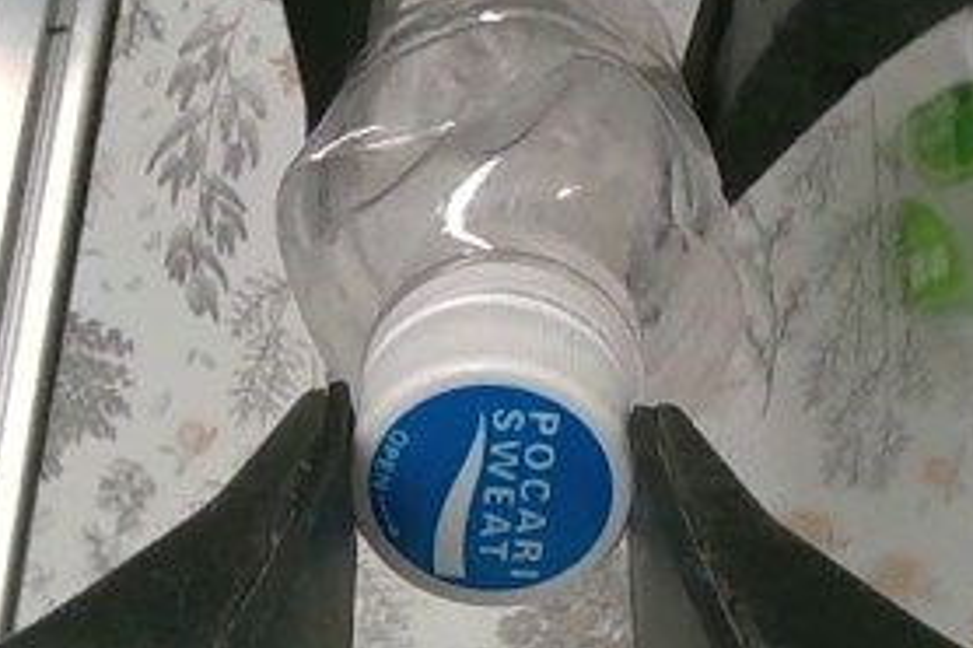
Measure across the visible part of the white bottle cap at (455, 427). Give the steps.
Actual size ≈ 2.7 cm
Edges: (359, 421), (628, 439)
Apparent size = √((628 - 359)² + (439 - 421)²) = 270 px
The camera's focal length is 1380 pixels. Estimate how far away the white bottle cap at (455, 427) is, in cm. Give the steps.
Depth = focal length · actual size / apparent size = 1380 · 2.7 / 270 = 13.8 cm
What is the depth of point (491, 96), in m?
0.184
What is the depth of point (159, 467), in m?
0.439
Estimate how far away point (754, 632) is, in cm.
8.6
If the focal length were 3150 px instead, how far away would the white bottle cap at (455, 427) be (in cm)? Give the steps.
Depth = focal length · actual size / apparent size = 3150 · 2.7 / 270 = 31.5 cm
